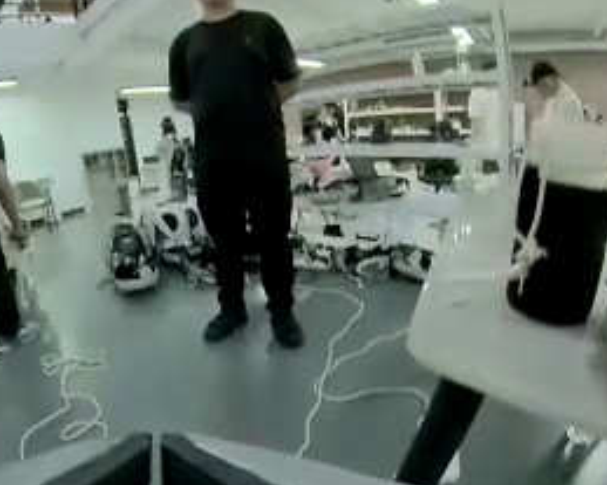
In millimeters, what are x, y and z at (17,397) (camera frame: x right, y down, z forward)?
(-1115, 657, 1043)

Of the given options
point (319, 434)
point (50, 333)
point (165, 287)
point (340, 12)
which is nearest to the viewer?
point (319, 434)

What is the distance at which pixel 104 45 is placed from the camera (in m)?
3.73

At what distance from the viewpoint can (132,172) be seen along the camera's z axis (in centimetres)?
598.9

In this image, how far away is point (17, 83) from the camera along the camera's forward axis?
3881 millimetres

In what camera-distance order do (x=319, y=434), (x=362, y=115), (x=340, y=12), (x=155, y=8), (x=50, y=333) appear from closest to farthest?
(x=319, y=434)
(x=50, y=333)
(x=155, y=8)
(x=340, y=12)
(x=362, y=115)

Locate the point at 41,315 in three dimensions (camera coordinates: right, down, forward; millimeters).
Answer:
(-1570, 456, 1732)

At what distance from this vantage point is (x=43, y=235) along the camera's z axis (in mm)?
3798

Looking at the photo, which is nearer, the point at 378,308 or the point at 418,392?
the point at 418,392

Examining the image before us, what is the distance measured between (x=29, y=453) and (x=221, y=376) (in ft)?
2.58

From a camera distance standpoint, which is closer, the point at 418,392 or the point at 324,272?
the point at 418,392

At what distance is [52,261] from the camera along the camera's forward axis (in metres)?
2.75

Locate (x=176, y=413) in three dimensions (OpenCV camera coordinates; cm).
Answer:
(-41.0, 61.2, 112.0)

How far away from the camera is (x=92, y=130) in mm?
5119

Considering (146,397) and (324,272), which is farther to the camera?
(324,272)

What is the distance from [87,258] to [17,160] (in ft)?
9.61

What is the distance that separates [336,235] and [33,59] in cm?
425.8

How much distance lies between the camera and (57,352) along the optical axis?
1383 millimetres

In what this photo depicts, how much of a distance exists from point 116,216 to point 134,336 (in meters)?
3.86

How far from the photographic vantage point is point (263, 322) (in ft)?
5.93

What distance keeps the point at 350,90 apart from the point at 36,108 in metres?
4.74

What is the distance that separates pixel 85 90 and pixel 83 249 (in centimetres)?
351.9

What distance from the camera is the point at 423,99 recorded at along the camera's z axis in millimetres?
6416
